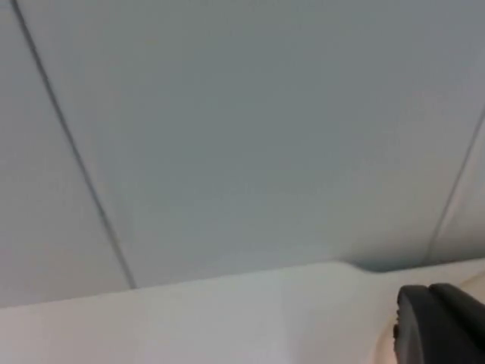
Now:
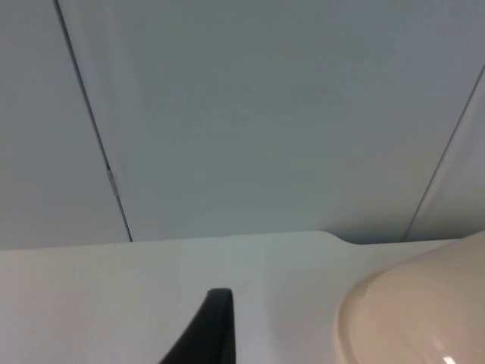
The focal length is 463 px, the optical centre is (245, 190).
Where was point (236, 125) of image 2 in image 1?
[237, 156]
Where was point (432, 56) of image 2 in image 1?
[445, 64]
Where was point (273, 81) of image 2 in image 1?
[274, 106]
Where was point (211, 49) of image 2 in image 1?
[204, 78]
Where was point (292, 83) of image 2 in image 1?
[295, 106]
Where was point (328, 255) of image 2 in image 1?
[348, 285]
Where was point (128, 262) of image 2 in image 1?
[132, 312]
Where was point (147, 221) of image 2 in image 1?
[149, 266]
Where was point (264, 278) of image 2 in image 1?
[282, 317]
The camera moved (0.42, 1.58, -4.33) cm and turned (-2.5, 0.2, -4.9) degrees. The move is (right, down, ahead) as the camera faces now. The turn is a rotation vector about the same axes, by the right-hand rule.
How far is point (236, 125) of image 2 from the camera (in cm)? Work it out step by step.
Same point in image 1: (237, 156)
Lens distortion: small
With the camera's turn undone = (237, 156) rotated by (2.5, -0.2, 4.9) degrees = (239, 135)
Shift in y = 135 - 125 = 10 px
Pixels from centre = 135 - 190 = -55 px
Depth = (focal length × move down - pixels from centre × move ahead) / shift = (463 × 1.58 - (-55) × (-4.33)) / 10 = (731.54 - 238.15) / 10 = 493.39 / 10 = 49.3 cm
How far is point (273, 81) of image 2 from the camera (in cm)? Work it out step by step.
Same point in image 1: (274, 106)
Lens distortion: small
With the camera's turn undone = (274, 106) rotated by (2.5, -0.2, 4.9) degrees = (281, 88)
Shift in x = 281 - 273 = 8 px, too small to triangulate
Depth by eye ≈ 45.6 cm
